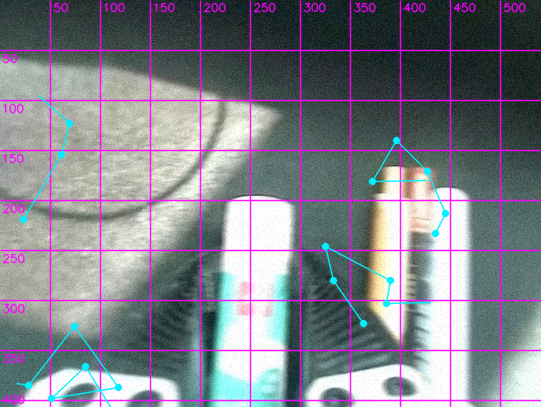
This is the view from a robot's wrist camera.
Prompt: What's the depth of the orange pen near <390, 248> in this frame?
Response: about 15.9 cm

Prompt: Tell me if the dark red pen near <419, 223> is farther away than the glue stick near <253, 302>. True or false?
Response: true

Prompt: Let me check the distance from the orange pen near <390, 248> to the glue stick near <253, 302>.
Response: about 7.0 cm

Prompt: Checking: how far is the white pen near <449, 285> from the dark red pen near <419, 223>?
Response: about 2.7 cm

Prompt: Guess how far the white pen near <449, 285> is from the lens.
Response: about 15.8 cm

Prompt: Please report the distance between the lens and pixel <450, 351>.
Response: about 15.3 cm

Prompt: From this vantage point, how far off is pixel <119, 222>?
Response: about 15.9 cm

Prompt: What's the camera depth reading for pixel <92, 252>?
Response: about 15.6 cm

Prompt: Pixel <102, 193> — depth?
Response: about 16.0 cm

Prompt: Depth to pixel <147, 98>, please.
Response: about 16.7 cm

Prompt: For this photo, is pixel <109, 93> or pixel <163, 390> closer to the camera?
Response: pixel <163, 390>

